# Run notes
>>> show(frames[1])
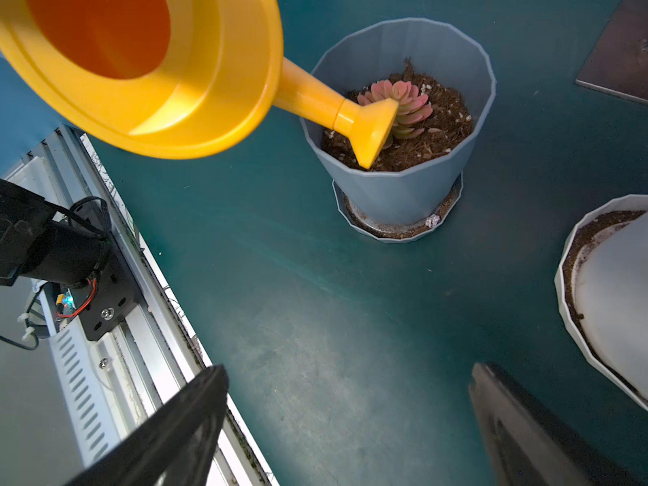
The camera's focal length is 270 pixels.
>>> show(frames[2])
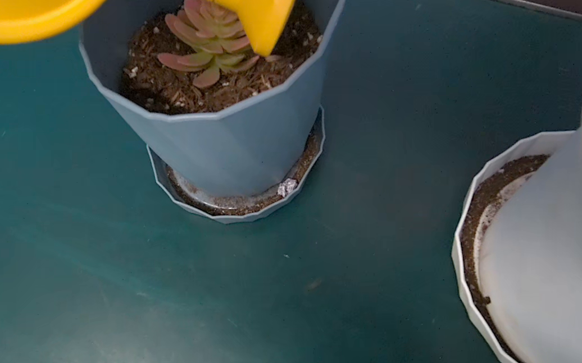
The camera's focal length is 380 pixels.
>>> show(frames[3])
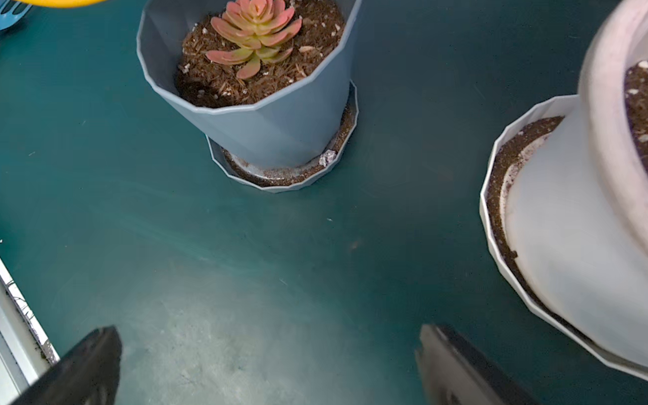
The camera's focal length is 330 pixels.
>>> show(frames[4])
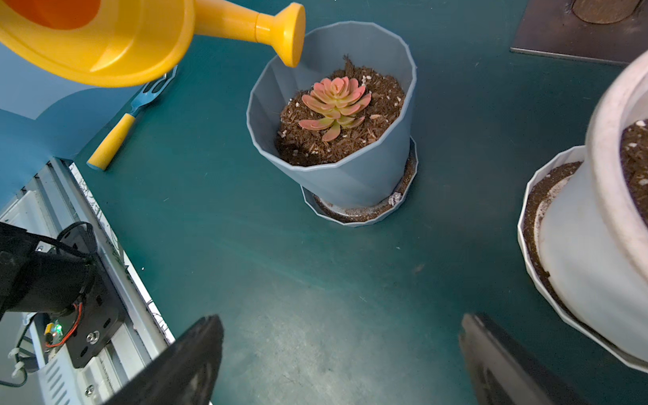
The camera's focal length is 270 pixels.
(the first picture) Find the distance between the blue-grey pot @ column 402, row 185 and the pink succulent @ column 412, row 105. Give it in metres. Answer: Around 0.076 m
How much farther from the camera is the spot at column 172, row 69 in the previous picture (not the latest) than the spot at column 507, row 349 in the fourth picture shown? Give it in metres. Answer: 0.141 m
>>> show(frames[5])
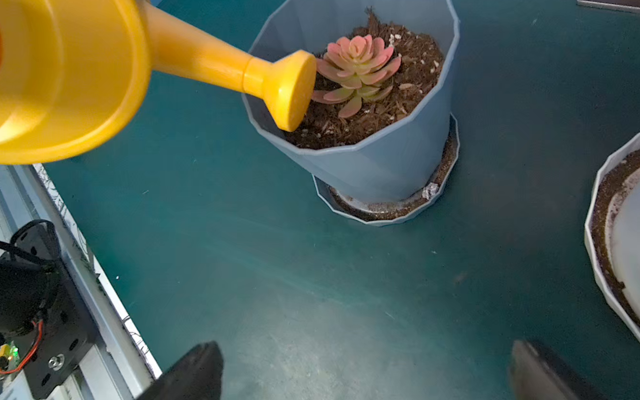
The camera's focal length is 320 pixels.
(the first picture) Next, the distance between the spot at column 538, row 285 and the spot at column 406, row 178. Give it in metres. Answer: Around 0.173 m
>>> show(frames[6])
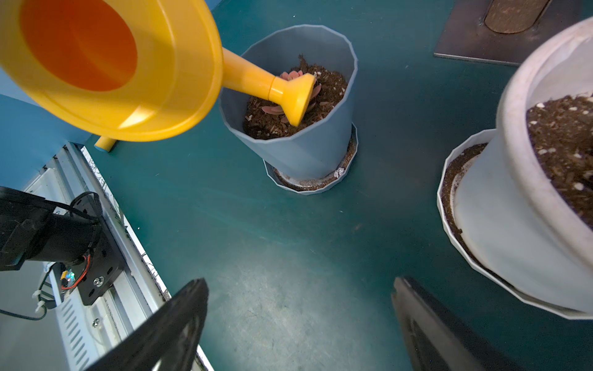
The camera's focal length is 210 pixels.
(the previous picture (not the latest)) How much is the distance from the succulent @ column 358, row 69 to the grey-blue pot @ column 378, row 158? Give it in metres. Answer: Around 0.070 m
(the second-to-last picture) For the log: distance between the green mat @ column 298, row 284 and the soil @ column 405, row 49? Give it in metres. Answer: Around 0.200 m
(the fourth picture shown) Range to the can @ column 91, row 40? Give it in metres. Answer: Around 0.146 m
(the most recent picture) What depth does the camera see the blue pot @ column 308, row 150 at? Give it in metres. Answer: Around 0.197 m
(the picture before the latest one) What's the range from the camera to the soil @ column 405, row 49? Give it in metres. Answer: Around 0.227 m
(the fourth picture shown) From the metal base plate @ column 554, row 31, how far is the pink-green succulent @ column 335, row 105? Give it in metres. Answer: Around 0.297 m
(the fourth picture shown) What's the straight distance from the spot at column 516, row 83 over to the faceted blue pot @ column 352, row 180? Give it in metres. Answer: Around 0.248 m
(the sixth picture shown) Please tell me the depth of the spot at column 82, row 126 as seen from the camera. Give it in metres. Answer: Around 0.115 m
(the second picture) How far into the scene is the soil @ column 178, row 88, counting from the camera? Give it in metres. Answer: Around 0.229 m
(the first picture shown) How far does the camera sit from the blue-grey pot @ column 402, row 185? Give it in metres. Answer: Around 0.180 m
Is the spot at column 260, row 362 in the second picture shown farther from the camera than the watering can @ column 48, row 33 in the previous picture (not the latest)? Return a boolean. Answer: True
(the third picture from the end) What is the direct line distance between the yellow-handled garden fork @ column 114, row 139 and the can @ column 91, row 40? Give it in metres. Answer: Around 0.413 m
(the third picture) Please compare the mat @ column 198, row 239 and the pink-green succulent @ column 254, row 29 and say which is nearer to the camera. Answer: The pink-green succulent
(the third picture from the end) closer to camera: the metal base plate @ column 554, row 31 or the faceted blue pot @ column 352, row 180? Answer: The faceted blue pot
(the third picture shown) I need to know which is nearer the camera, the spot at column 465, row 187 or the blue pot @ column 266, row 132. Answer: The blue pot @ column 266, row 132
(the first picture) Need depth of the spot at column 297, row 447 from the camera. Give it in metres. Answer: Around 0.253 m
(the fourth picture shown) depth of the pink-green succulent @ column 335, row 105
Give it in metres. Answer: Around 0.231 m
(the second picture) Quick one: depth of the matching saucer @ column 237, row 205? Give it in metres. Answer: Around 0.282 m
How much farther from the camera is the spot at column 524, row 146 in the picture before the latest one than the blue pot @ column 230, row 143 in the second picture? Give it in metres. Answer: 0.062 m
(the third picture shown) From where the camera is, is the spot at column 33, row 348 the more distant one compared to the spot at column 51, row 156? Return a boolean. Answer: False
